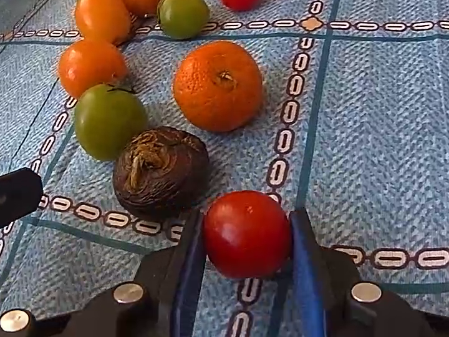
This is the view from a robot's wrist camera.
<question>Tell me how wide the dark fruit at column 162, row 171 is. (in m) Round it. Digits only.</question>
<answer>0.04</answer>
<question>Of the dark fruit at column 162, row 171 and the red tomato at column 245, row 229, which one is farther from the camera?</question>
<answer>dark fruit</answer>
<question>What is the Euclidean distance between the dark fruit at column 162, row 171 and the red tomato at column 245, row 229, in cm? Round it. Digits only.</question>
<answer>5</answer>
